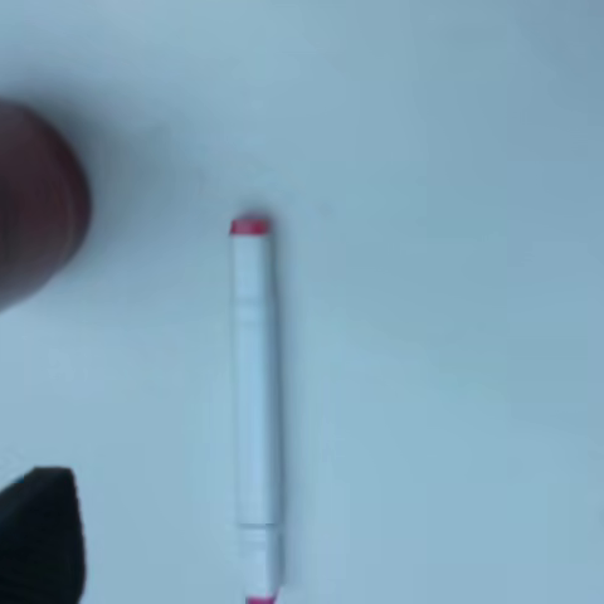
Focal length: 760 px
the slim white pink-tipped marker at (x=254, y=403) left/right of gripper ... left
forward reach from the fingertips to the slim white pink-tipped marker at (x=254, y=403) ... 6 in
